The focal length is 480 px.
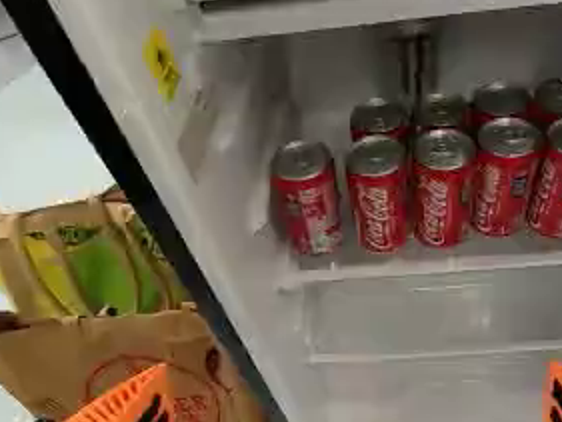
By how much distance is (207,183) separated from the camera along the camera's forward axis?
329mm

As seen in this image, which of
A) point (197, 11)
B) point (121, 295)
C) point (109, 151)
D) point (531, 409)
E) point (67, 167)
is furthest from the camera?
point (67, 167)

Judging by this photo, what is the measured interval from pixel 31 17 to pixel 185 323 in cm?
38.8

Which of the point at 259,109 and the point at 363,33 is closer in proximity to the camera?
the point at 259,109

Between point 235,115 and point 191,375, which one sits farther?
point 191,375

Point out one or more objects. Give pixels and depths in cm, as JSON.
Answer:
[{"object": "red cans", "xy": [441, 189], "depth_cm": 40.1}, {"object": "pale shelf", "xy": [493, 257], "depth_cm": 42.8}]

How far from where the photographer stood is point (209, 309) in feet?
1.226

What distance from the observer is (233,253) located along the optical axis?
1.195 ft

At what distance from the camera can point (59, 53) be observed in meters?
0.240

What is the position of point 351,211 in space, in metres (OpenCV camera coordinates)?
(0.073, 0.001, 0.492)

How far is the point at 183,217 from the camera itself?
1.003 feet

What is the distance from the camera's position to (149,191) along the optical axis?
294 millimetres

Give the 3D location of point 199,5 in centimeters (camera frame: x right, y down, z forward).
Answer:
(-4.7, -12.2, 31.6)

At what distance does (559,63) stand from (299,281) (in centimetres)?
41.6

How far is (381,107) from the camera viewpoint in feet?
1.536

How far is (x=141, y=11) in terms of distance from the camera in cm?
26.5

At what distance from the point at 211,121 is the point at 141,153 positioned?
82 millimetres

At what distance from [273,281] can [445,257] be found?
0.167 metres
